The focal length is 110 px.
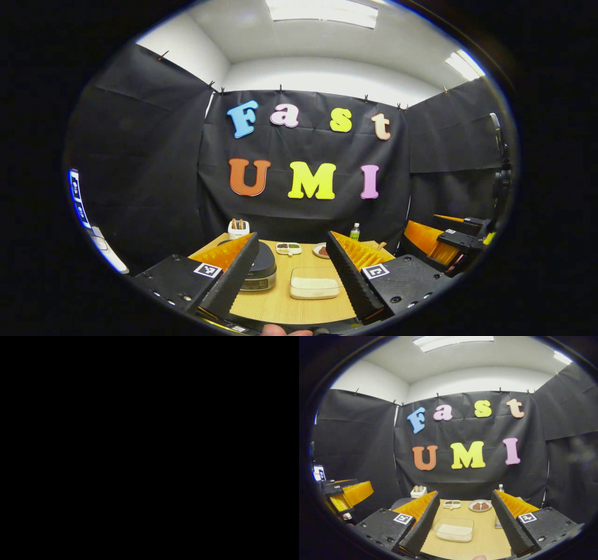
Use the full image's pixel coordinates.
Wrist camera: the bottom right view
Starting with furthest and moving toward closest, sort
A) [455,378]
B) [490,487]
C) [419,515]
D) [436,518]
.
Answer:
[455,378] → [490,487] → [436,518] → [419,515]

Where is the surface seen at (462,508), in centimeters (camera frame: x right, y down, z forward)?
(10.1, 58.4, 74.9)

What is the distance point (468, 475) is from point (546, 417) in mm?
1204

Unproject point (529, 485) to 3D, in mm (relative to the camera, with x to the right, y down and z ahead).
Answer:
(863, 465, 813)

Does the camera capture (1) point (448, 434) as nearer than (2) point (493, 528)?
No

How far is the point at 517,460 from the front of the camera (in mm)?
902

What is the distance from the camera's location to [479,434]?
107.6 cm

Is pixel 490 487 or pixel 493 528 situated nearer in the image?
pixel 493 528

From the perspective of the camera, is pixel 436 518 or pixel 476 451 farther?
pixel 476 451

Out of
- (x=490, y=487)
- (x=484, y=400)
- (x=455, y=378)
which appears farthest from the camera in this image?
(x=455, y=378)

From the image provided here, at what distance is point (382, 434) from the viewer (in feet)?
3.683

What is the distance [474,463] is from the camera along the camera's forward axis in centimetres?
104.7

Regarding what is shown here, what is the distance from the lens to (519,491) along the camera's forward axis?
2.764ft

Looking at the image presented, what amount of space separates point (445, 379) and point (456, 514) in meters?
2.213

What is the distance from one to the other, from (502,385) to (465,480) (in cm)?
166.6

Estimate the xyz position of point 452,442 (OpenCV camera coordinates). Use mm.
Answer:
(43, -70, 1128)

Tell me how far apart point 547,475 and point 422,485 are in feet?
4.849

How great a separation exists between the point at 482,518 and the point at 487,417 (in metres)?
1.113

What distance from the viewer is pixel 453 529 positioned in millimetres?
456

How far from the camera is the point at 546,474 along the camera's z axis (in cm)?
74.0

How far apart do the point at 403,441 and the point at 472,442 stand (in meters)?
0.794

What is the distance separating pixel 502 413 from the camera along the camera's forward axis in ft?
3.364

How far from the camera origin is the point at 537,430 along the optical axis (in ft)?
2.811
